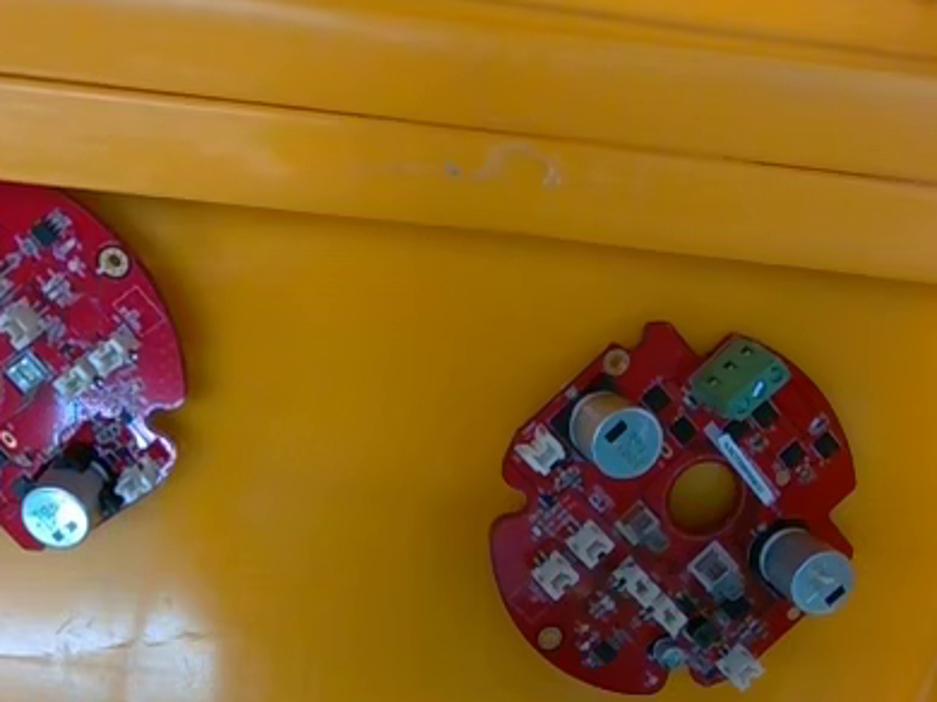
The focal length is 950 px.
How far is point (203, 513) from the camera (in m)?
0.23
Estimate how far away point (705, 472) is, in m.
0.23
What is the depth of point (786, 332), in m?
0.22
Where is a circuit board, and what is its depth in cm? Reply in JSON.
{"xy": [597, 580], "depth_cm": 22.4}
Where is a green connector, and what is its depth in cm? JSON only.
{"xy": [741, 376], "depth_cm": 20.8}
